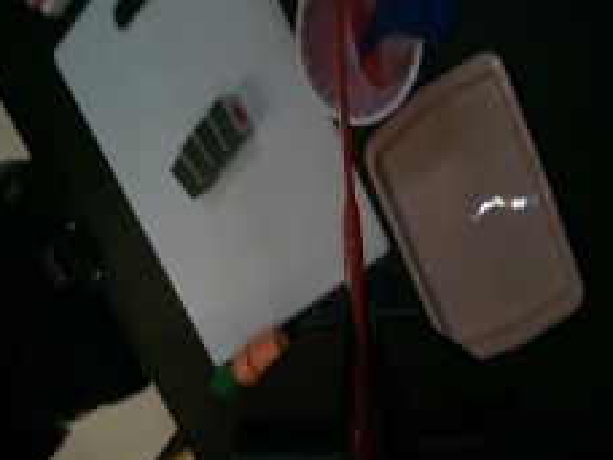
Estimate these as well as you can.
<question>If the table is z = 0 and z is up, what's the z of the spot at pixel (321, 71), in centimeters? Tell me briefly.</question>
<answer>It's 8.5 cm up.</answer>
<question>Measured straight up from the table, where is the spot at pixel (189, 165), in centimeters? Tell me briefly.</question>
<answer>It's 3.8 cm up.</answer>
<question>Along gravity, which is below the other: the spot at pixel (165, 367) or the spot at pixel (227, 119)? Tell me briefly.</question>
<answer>The spot at pixel (165, 367) is lower.</answer>
